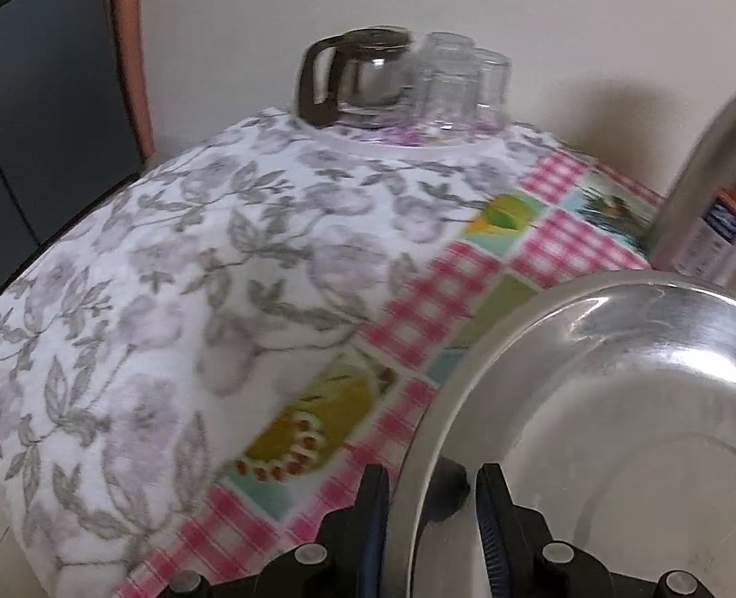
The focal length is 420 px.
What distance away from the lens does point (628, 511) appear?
0.113 metres

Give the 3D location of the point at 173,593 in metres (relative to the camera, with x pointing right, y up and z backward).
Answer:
(-0.041, -0.053, -0.059)

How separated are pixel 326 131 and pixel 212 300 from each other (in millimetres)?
249

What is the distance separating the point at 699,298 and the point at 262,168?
15.58 inches

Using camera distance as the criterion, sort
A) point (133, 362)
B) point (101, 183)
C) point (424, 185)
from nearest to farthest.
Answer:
point (133, 362)
point (424, 185)
point (101, 183)

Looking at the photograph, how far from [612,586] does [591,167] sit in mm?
507

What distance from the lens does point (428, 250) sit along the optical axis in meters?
0.329

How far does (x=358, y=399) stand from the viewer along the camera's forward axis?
0.243m

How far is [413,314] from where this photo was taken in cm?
28.5

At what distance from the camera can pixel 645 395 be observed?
13.5 cm

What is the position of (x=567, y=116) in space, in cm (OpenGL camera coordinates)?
(25.8, 26.2, -48.2)

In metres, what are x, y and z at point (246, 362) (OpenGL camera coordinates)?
(-0.080, -0.039, -0.260)

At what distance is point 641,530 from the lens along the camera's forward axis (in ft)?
0.354

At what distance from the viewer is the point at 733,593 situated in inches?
3.34

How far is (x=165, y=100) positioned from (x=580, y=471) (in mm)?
1383

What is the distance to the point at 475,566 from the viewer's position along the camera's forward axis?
0.106 metres

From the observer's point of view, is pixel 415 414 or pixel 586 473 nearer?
pixel 586 473

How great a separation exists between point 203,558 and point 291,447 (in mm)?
83

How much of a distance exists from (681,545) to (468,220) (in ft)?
0.996

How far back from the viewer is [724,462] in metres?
0.115

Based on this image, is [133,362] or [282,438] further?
[133,362]

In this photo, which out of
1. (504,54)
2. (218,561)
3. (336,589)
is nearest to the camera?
(336,589)

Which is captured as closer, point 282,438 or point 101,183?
point 282,438
